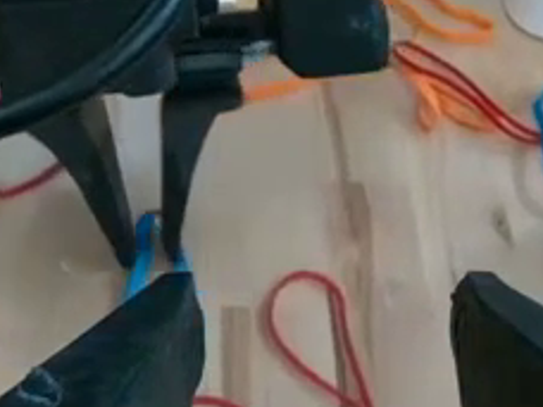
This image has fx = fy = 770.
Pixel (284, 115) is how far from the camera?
14.6in, roughly.
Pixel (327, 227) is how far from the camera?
13.3in, roughly.
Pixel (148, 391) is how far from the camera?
3.0in, roughly.
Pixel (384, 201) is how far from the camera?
13.8in, roughly.
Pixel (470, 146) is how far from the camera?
14.8in, roughly.
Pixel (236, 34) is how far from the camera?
10.6in, roughly.
